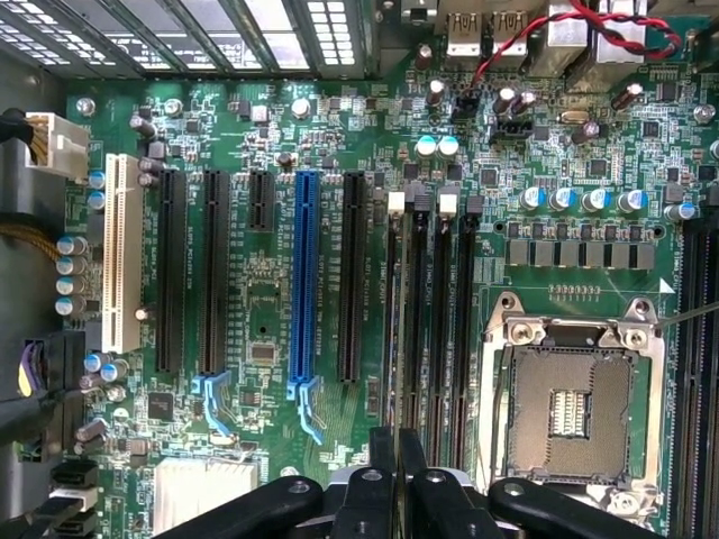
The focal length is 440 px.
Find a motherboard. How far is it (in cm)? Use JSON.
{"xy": [318, 263], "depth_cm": 19.7}
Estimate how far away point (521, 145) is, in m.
0.190
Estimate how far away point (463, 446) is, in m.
0.193
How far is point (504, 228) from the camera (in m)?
0.192
